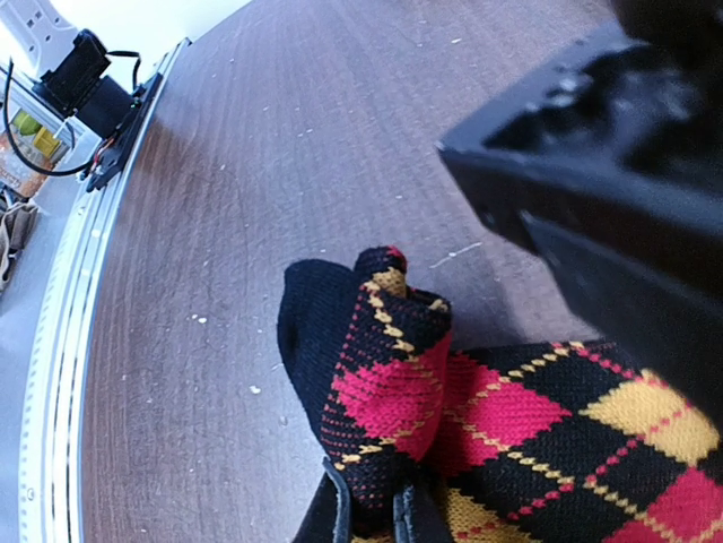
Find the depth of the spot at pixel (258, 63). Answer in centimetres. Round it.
28 centimetres or so.
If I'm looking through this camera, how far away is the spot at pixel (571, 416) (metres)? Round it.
0.08 metres.
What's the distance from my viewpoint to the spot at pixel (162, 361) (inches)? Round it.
It's roughly 7 inches from the lens.
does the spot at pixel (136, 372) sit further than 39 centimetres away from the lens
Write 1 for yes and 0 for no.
0
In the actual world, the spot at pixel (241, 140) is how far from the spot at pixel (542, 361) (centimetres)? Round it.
~21 centimetres
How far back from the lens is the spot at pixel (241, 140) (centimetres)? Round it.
Somewhere near 22 centimetres.
